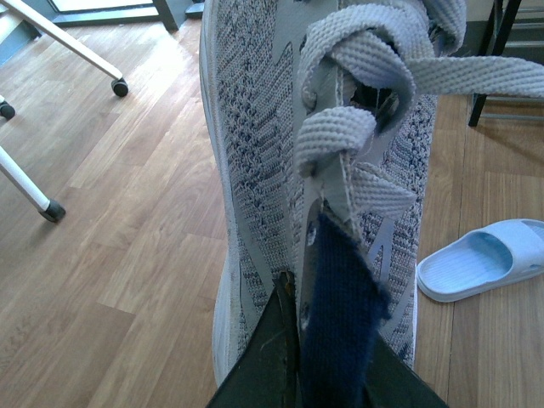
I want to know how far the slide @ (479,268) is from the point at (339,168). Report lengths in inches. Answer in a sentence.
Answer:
The slide @ (479,268) and the point at (339,168) sit about 25.0 inches from each other.
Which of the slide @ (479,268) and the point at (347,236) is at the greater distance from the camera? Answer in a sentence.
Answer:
Between the slide @ (479,268) and the point at (347,236), the more distant from the lens is the slide @ (479,268).
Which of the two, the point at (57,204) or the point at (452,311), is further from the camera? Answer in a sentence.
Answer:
Between the point at (57,204) and the point at (452,311), the object deeper in the scene is the point at (57,204).
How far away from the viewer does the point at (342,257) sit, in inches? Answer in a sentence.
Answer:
The estimated depth of the point at (342,257) from the camera is 2.4 inches.
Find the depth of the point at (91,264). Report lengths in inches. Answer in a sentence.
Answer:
The depth of the point at (91,264) is 31.4 inches.
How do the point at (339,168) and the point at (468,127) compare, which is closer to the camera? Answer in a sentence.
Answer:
When the point at (339,168) and the point at (468,127) are compared by distance to the camera, the closer is the point at (339,168).
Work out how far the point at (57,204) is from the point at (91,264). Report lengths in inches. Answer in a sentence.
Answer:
The segment joining the point at (57,204) and the point at (91,264) has a length of 9.6 inches.
